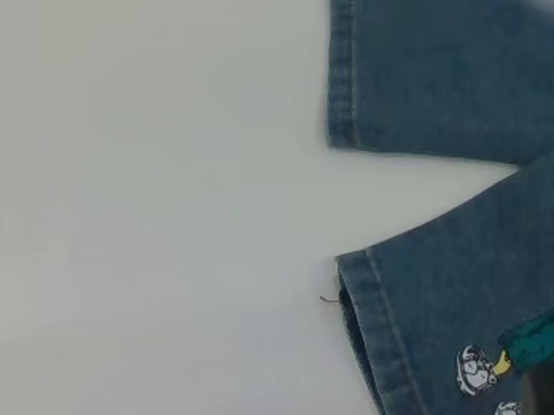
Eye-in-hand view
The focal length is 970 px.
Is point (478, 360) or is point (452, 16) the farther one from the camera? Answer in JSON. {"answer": "point (452, 16)"}
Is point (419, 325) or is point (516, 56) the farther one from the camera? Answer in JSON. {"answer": "point (516, 56)"}
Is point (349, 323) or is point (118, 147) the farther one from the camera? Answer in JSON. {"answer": "point (118, 147)"}
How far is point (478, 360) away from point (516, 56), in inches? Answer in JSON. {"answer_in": 8.1}
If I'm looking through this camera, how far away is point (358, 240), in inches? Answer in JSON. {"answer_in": 20.7}
